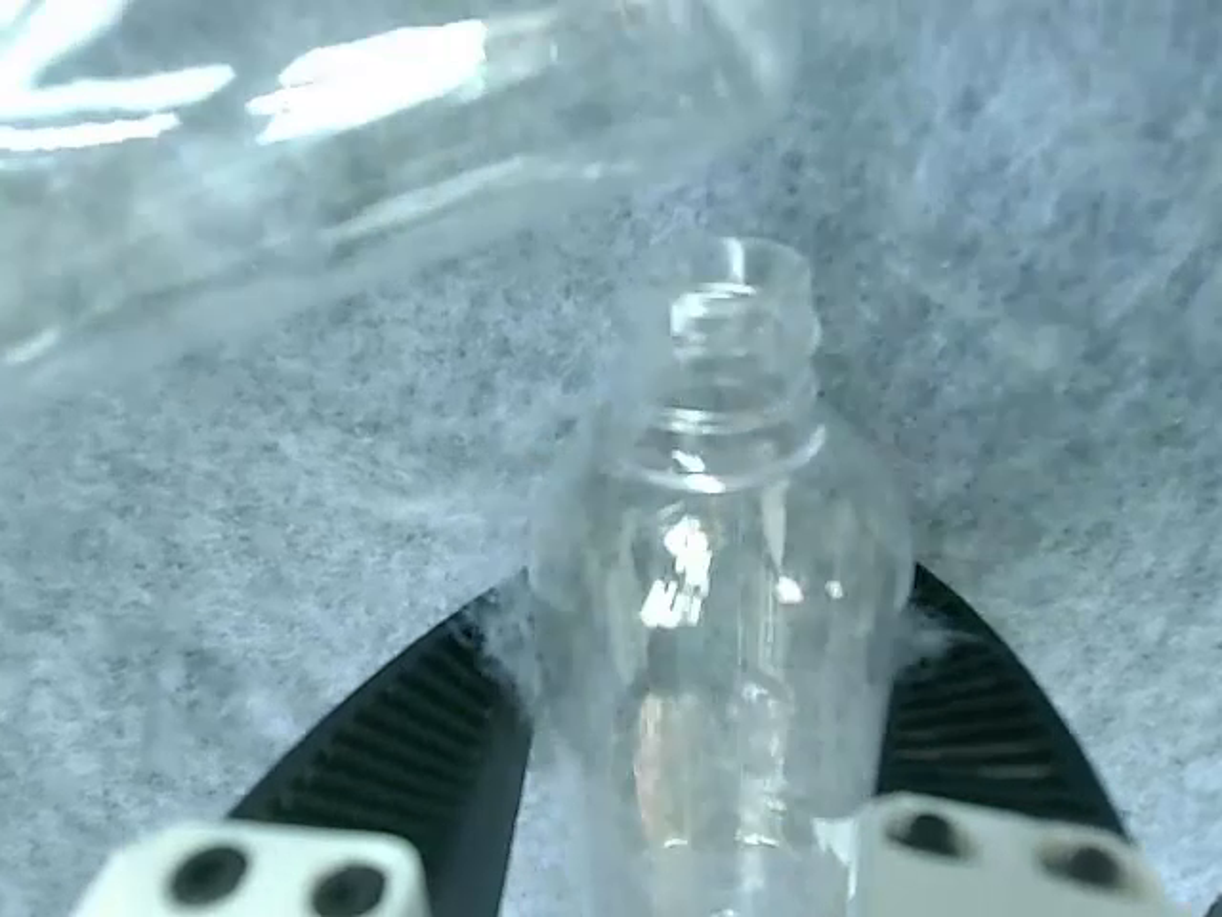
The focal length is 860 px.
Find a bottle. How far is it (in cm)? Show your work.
Location: (722, 549)
Edge pixels: (529, 576), (909, 576)
Size in the image = 909 − 529 = 380 px
Real size ≈ 4.8 cm
Depth = focal length × real size / size in the image = 860 × 4.8 / 380 = 10.9 cm
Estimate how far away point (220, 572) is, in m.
0.106
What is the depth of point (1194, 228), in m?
0.094
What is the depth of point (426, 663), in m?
0.105
